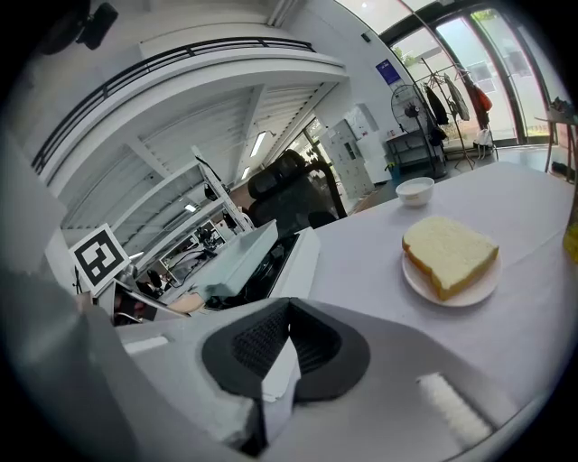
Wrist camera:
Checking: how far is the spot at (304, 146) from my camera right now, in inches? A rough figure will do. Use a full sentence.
The camera is separated from the spot at (304, 146) by 165 inches.

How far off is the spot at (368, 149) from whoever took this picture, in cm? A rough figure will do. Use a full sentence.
The z-distance from the camera to the spot at (368, 149) is 235 centimetres.

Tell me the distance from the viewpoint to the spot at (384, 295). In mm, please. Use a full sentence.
The camera sees the spot at (384, 295) at a depth of 164 millimetres.

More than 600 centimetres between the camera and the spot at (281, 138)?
no

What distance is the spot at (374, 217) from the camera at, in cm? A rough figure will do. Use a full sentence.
The camera is separated from the spot at (374, 217) by 35 centimetres.

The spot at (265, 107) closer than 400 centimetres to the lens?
yes

